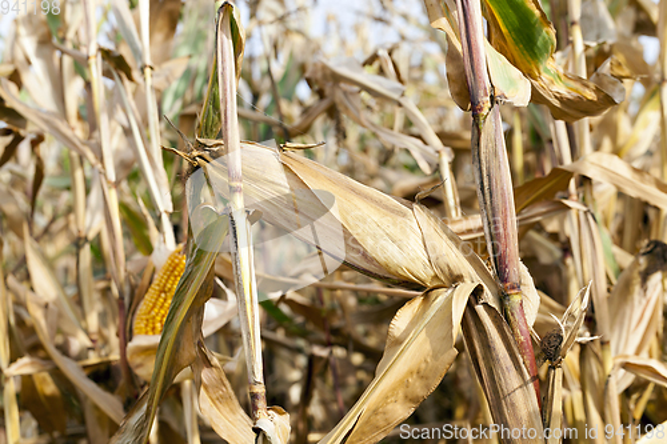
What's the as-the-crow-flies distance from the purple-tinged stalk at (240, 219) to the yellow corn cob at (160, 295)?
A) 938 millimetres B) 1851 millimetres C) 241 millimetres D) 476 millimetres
C) 241 millimetres
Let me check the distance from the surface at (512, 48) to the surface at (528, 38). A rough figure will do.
17 millimetres
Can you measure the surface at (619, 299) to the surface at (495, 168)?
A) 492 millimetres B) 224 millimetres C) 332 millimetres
C) 332 millimetres
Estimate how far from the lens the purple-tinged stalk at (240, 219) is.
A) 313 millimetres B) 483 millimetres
B) 483 millimetres
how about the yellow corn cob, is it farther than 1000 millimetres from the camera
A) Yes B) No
B) No
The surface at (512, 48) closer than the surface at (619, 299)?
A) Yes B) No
A) Yes
